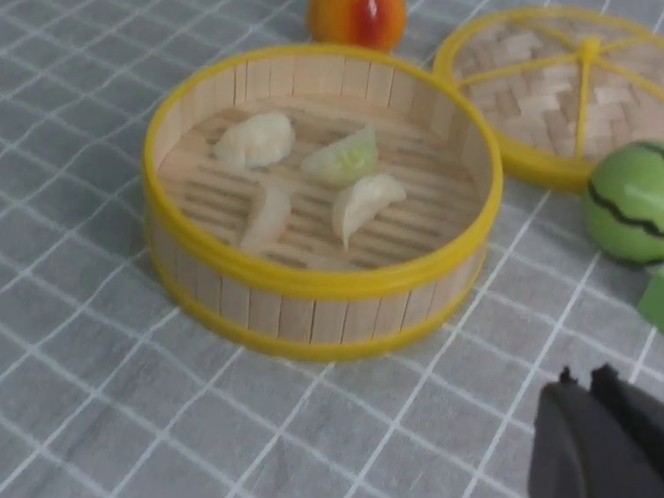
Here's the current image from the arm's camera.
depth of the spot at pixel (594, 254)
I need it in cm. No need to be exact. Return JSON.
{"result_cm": 54}

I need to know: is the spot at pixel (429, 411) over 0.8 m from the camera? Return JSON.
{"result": false}

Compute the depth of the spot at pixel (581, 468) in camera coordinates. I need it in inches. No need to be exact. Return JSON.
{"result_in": 4}

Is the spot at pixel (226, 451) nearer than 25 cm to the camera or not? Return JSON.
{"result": false}

